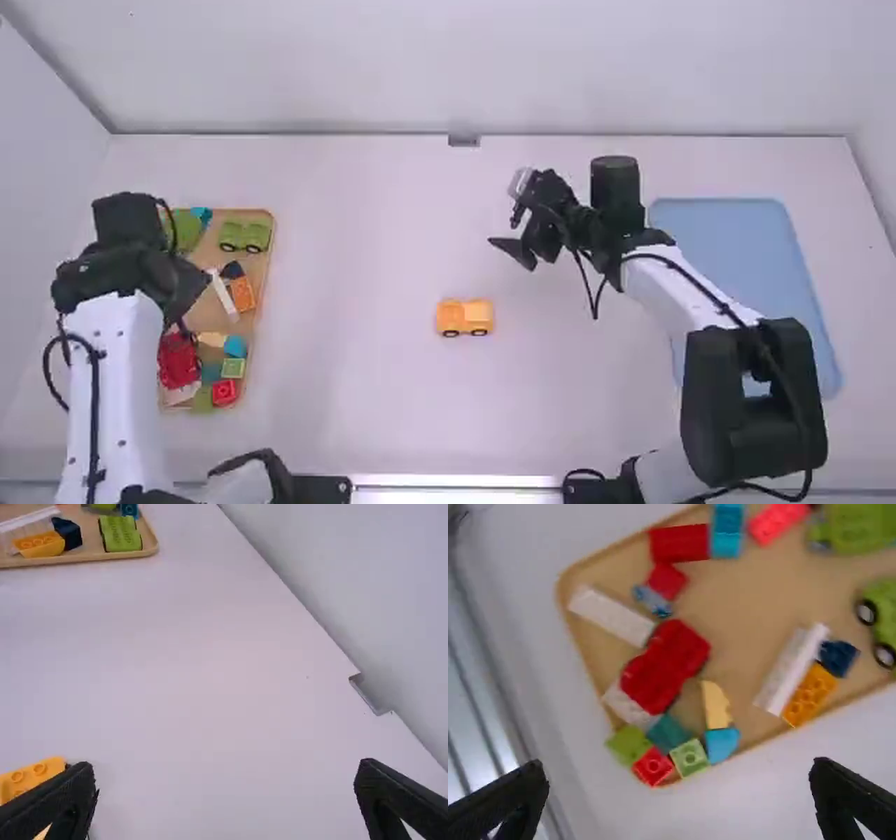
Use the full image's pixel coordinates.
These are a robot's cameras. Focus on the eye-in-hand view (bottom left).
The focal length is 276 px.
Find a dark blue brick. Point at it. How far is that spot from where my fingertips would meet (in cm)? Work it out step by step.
Where the fingertips would meet: pixel (226, 775), depth ~ 9.5 cm
Dark blue brick: pixel (68, 533), depth ~ 42.1 cm
Ahead = object depth - fingertip depth = 42.1 - 9.5 = 32.6 cm
Right of the fingertips ~ -24.4 cm
Down from the fingertips ~ -25.4 cm
Total distance = sqrt(ahead**2 + right**2 + down**2) = sqrt(32.6**2 + (-24.4)**2 + (-25.4)**2) = 48.0 cm
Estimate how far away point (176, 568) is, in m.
0.469
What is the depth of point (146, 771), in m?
0.266
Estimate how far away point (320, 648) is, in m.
0.417
